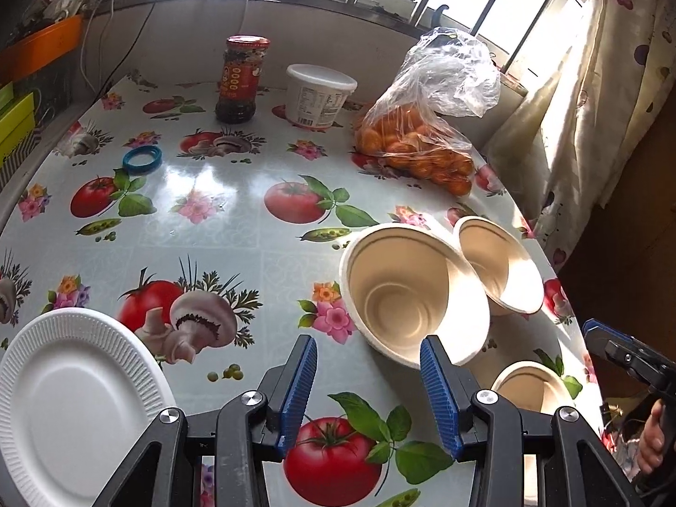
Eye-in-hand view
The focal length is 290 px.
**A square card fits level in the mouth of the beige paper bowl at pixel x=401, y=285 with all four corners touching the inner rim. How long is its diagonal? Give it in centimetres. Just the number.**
11.9

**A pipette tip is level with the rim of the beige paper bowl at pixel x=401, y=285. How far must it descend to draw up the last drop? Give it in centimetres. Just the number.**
4.7

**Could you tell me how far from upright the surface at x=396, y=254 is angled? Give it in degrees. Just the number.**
30

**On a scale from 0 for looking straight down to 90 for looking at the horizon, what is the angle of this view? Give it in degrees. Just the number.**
43

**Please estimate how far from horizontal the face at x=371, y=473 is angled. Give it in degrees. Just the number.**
0

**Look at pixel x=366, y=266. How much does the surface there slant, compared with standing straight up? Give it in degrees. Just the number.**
33

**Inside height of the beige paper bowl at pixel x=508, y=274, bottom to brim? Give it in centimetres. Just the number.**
4.6

